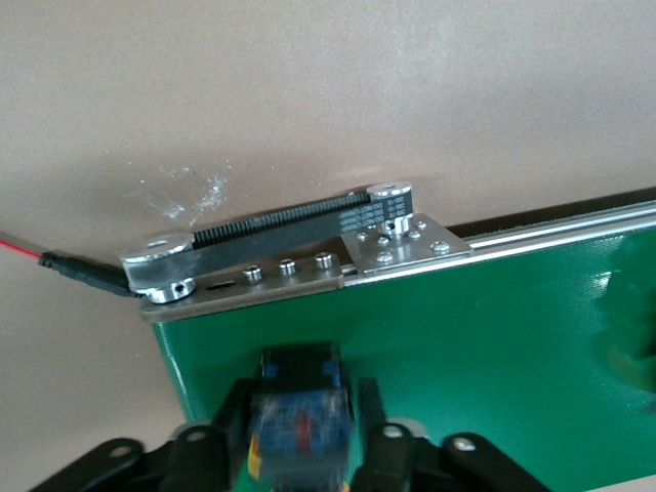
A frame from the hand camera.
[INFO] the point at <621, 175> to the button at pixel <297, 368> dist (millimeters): 225
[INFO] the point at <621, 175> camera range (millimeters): 236
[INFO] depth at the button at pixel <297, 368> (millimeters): 150
